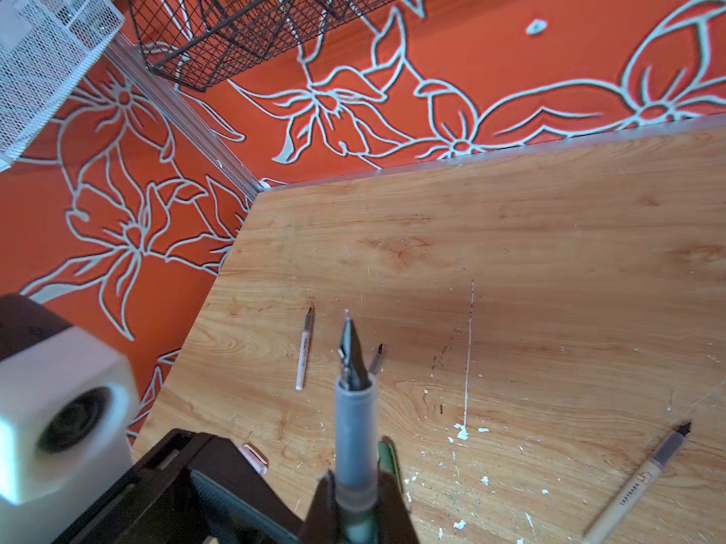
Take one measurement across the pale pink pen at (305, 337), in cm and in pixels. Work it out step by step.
True size ≈ 12.4 cm
Edge pixels: (298, 391), (310, 307)
Size in pixels = √((310 - 298)² + (391 - 307)²) = 85 px
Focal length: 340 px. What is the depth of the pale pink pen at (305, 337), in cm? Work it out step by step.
Depth = focal length · true size / size in pixels = 340 · 12.4 / 85 = 49.6 cm
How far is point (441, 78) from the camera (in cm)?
46.7
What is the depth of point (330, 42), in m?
0.478
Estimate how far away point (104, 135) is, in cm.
59.6
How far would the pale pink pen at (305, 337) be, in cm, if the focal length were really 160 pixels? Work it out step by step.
Depth = focal length · true size / size in pixels = 160 · 12.4 / 85 = 23.3 cm
